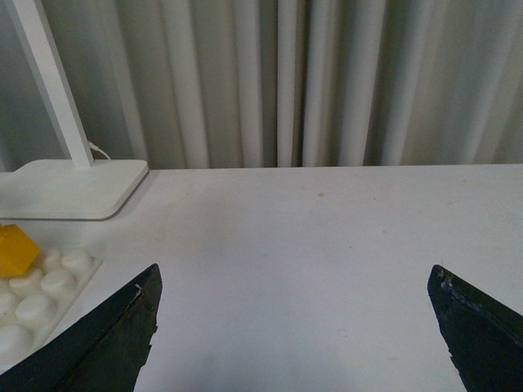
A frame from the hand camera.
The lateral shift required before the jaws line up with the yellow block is 0.23 meters left.
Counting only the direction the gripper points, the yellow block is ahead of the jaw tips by 0.16 meters.
